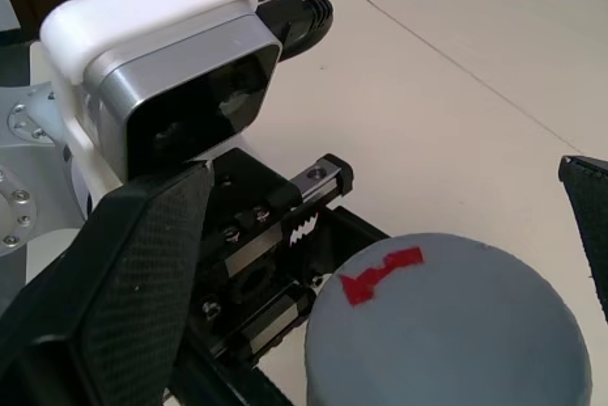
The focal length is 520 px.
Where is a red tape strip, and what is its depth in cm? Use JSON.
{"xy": [358, 287], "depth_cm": 8.8}
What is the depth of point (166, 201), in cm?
7.9
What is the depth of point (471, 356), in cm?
7.7
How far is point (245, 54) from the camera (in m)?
0.107
